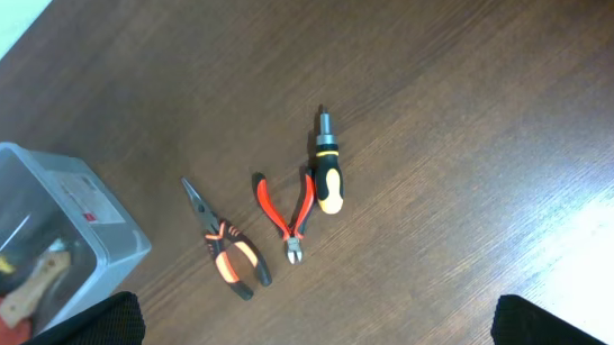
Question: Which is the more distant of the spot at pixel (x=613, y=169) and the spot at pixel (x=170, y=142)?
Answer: the spot at pixel (x=170, y=142)

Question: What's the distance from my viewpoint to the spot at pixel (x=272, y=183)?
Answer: 17.1 inches

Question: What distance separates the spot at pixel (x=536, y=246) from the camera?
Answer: 14.6 inches

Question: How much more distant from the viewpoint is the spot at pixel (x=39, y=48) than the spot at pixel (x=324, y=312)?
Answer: 3.8 inches

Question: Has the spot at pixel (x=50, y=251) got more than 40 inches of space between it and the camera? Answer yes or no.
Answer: no

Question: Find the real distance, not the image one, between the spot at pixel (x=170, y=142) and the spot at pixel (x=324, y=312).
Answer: 11.1 inches

